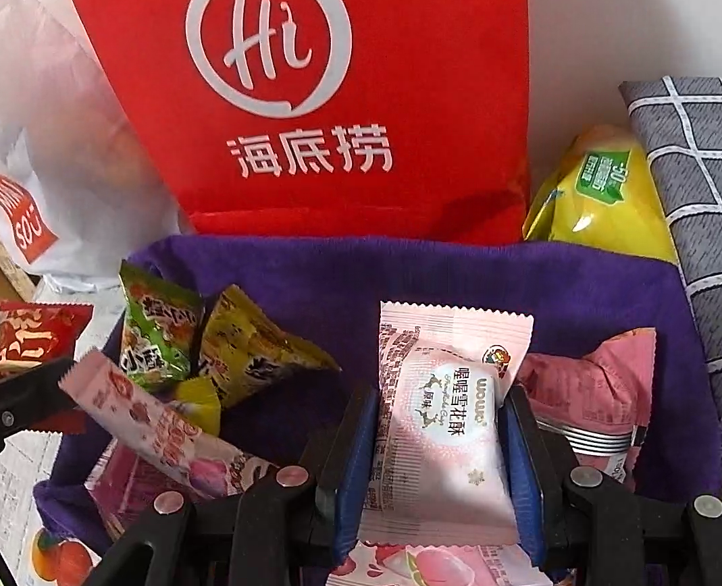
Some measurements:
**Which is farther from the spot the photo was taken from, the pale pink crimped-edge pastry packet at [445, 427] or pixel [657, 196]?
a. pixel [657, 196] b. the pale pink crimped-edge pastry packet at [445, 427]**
a

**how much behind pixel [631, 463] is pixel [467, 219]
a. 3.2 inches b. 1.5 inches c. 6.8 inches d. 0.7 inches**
a

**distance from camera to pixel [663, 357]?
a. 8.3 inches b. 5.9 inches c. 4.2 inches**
b

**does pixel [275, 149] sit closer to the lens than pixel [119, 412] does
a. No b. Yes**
a

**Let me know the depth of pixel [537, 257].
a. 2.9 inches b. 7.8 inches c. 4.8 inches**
b

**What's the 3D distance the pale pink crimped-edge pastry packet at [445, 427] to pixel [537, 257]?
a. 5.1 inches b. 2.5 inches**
a

